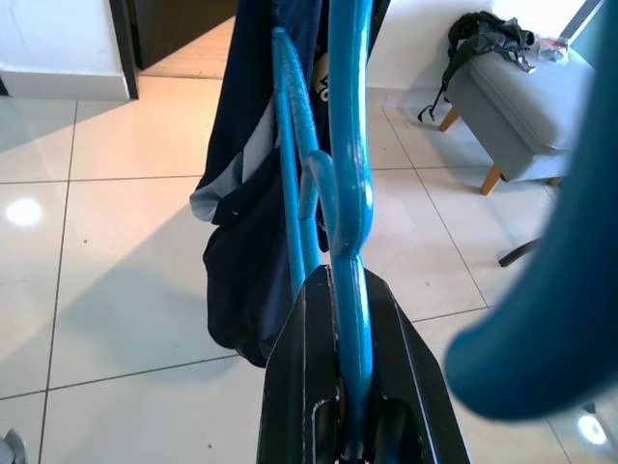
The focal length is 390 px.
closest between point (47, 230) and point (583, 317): point (583, 317)
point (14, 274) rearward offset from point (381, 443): 0.796 meters
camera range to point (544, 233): 0.079 meters
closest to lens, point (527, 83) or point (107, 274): point (107, 274)
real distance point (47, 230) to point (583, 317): 1.093 meters
